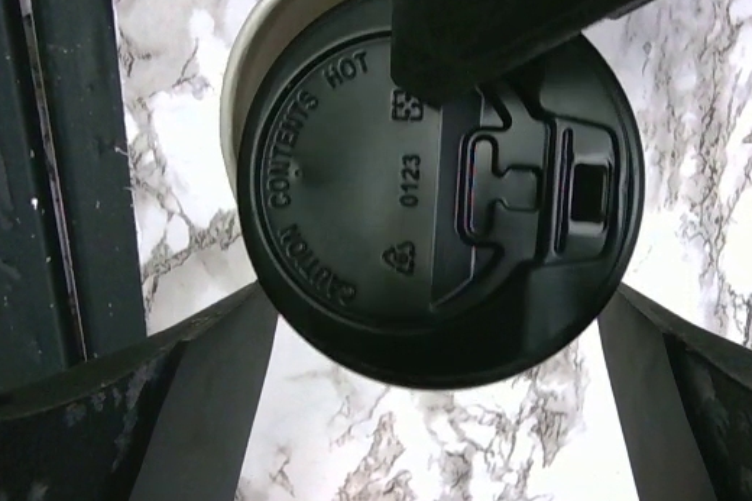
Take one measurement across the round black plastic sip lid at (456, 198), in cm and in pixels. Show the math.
Actual size ≈ 9.9 cm
Edge pixels: (230, 89), (621, 278)
Size in pixels = √((621 − 230)² + (278 − 89)²) = 434 px
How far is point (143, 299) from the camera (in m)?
0.26
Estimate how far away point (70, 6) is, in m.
0.21
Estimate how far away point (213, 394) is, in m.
0.11
